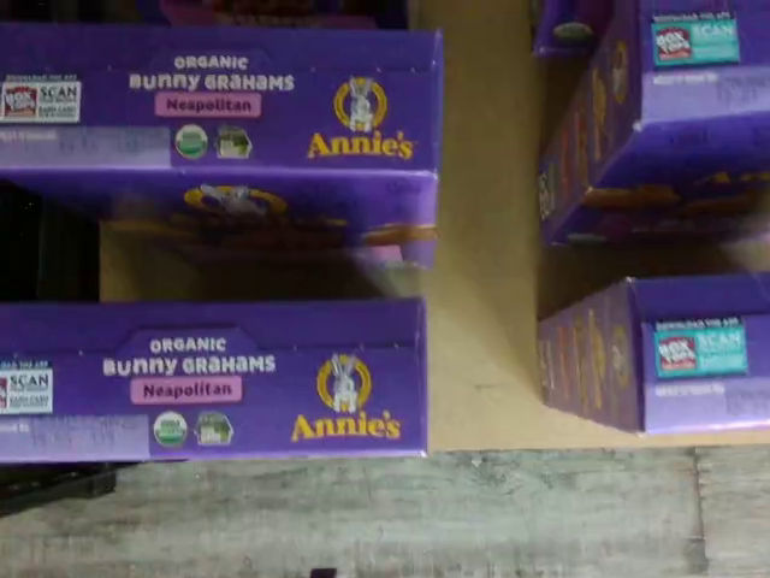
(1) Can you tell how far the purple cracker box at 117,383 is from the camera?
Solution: About 8.2 in
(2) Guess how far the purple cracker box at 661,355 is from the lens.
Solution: About 8.0 in
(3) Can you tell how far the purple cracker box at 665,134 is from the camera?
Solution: About 8.8 in
